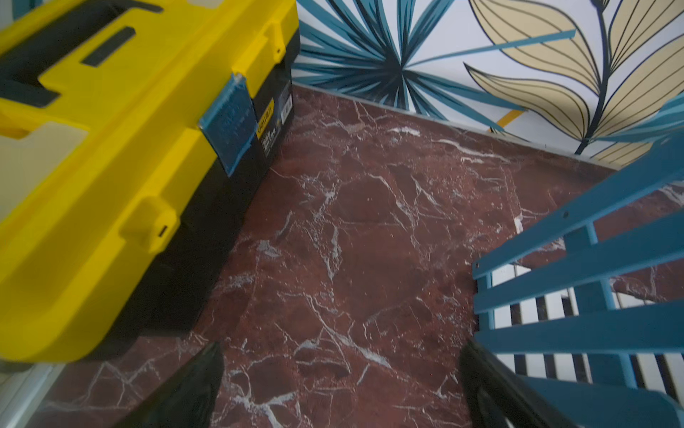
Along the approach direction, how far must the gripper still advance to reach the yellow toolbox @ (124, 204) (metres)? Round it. Approximately 0.07 metres.
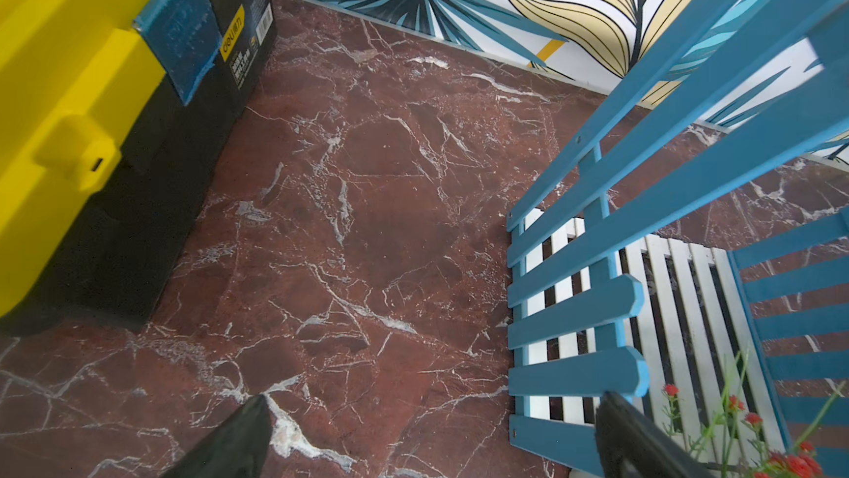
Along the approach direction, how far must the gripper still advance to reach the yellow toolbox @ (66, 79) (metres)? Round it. Approximately 0.11 metres.
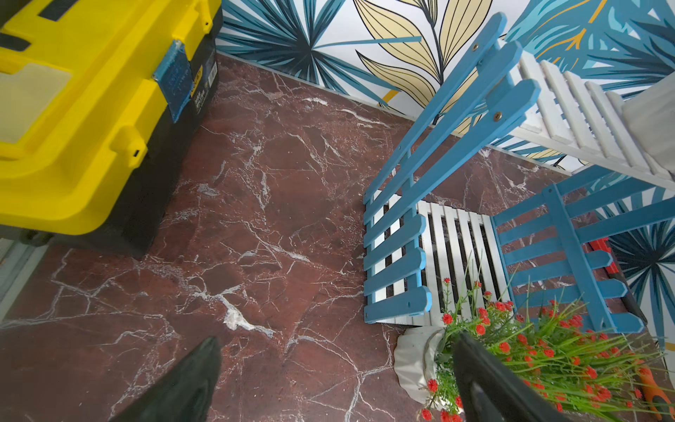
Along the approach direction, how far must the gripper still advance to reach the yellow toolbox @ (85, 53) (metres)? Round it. Approximately 0.17 metres.
